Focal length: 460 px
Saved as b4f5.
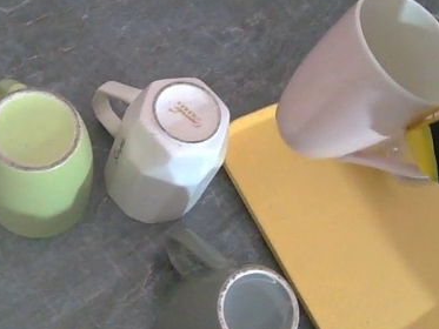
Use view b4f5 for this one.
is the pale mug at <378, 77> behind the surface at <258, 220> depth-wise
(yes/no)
No
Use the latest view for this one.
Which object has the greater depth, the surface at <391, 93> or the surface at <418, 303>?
The surface at <418, 303>
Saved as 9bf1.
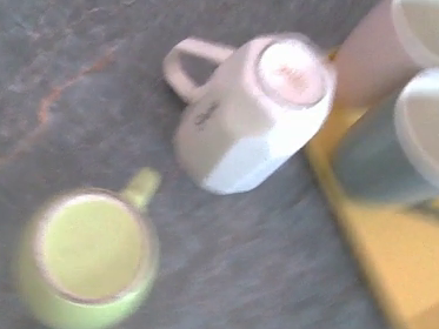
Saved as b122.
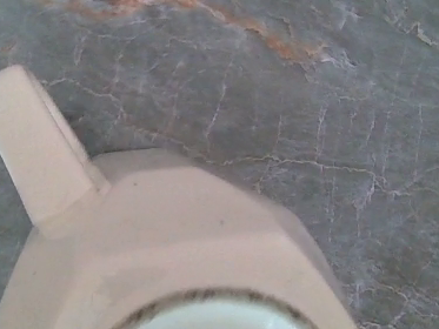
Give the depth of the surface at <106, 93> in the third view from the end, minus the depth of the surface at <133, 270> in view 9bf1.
135 millimeters
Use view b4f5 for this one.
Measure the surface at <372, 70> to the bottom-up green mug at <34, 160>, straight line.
Around 198 millimeters
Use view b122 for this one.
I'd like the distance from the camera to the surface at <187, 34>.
Around 180 millimeters
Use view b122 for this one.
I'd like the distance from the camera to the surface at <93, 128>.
Around 171 millimeters
